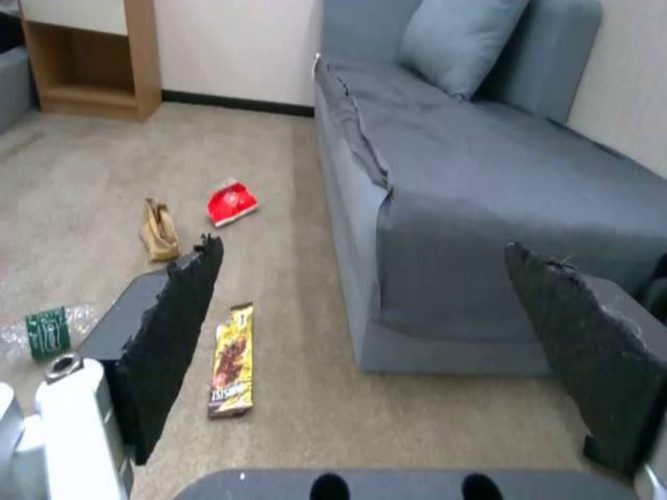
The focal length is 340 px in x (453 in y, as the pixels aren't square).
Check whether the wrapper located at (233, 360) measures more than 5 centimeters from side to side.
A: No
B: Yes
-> B
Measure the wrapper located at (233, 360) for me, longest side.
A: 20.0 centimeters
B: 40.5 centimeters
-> A
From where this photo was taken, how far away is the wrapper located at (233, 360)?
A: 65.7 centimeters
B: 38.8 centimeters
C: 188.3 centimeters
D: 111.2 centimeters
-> A
